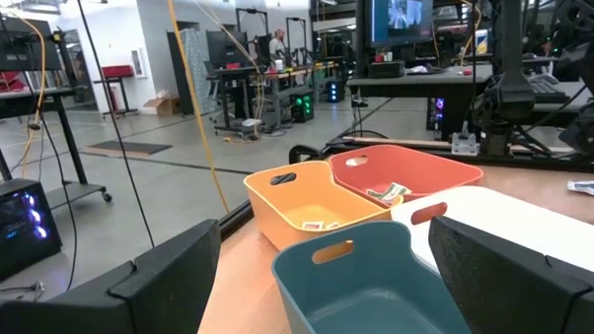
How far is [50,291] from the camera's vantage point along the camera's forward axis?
1.431 meters

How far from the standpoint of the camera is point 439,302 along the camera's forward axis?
11.42 inches

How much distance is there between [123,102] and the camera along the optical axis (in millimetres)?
4974

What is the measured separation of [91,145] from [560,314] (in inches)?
169.78

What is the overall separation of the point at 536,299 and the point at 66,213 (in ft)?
8.869

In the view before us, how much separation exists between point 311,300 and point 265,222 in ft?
0.489

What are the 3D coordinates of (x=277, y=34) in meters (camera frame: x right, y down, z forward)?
(-0.253, -1.729, 4.199)

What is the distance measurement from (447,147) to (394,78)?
0.266 meters

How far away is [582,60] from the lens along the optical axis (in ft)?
1.451

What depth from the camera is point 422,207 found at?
1.178 ft

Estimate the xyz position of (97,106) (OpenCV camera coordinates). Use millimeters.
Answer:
(-3053, -919, 4818)

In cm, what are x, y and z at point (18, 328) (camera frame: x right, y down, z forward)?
(-3.4, 2.0, 3.8)

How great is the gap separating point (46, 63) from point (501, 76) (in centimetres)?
161.3

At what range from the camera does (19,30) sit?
3.951 feet

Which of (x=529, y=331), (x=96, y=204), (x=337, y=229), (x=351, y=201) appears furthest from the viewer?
(x=96, y=204)

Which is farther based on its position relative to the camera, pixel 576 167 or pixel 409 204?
pixel 576 167

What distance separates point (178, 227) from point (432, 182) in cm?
165.6

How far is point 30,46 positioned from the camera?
4.025 feet

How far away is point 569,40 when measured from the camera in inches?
18.01

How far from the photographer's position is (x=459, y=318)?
271mm

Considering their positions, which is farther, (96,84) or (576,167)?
(96,84)

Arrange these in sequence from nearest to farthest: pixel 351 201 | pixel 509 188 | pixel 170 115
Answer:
pixel 351 201 → pixel 509 188 → pixel 170 115

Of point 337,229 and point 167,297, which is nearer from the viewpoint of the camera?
point 167,297
